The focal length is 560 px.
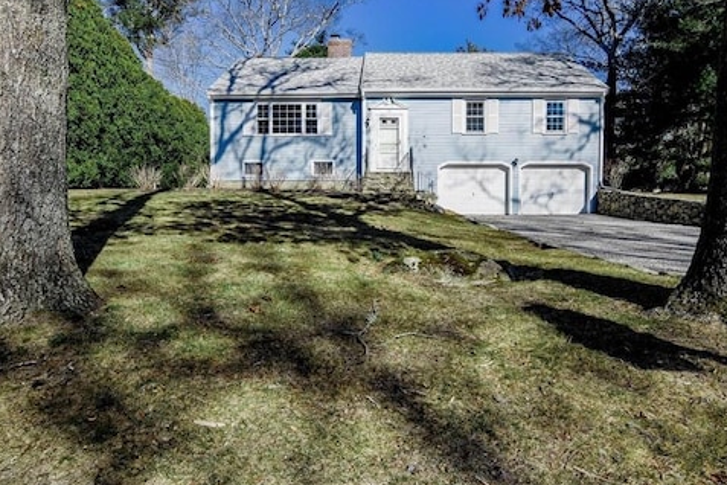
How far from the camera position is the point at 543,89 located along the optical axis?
63.3 feet

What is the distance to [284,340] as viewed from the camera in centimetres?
363

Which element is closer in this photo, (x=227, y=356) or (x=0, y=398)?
(x=0, y=398)

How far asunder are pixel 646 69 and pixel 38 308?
23.5m

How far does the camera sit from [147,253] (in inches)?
226

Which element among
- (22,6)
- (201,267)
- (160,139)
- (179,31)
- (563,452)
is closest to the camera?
(563,452)

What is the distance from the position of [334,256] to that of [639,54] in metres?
21.0

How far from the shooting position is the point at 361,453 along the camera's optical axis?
8.10ft

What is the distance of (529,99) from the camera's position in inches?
767

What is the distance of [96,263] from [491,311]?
3515 mm

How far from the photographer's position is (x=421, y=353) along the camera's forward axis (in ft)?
11.4

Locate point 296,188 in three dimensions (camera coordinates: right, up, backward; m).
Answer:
(-2.20, 1.80, -18.64)

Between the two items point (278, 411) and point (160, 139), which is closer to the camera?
point (278, 411)

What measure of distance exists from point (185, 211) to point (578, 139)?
48.5ft

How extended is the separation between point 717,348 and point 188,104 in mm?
22310

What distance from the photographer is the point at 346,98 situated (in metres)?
19.7

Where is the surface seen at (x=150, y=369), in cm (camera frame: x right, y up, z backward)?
(-116, -69, -314)

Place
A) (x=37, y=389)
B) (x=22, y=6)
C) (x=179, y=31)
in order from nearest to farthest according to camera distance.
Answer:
(x=37, y=389) < (x=22, y=6) < (x=179, y=31)

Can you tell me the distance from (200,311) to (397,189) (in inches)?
538

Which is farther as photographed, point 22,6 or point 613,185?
point 613,185

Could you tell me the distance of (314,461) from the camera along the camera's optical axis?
7.92 feet

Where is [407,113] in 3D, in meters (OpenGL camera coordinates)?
(1.57, 4.57, -19.68)

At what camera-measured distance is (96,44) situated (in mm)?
15373
